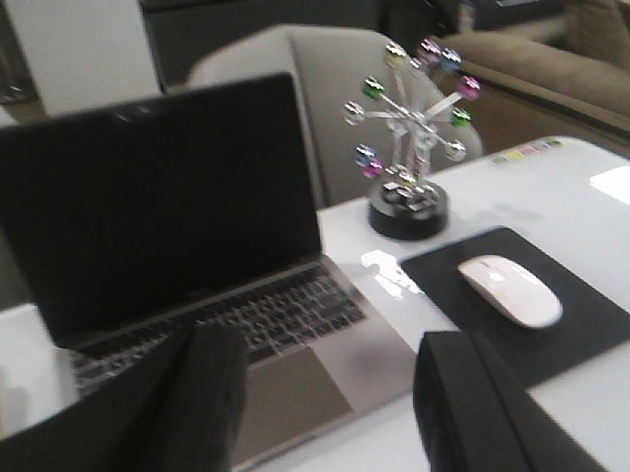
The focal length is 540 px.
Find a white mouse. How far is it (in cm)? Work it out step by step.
Pixel: (510, 288)
Endpoints: (472, 258), (555, 323)
Apparent span = sqrt((555 - 472)^2 + (323 - 258)^2) = 105 px
Real span: about 11.2 cm
Depth = focal length * real span / apparent span = 540 * 11.2 / 105 = 57.6 cm
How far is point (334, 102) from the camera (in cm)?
87.8
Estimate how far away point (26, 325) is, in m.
0.566
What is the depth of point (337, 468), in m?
0.425
